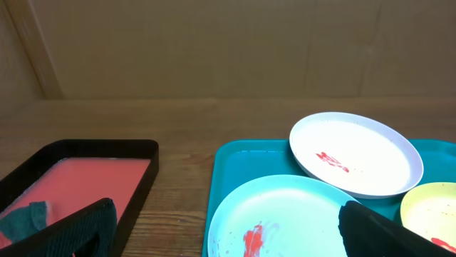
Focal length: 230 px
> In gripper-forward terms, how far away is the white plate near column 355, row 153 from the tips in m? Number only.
0.250
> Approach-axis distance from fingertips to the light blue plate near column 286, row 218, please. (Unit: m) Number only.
0.133
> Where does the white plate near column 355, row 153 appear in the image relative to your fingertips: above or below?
above
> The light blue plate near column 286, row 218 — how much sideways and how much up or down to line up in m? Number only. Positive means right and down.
(0.070, 0.148)
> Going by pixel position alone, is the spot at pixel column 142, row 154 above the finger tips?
yes
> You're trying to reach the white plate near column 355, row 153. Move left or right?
right
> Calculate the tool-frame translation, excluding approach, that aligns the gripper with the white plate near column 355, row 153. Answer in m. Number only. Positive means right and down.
(0.208, 0.128)
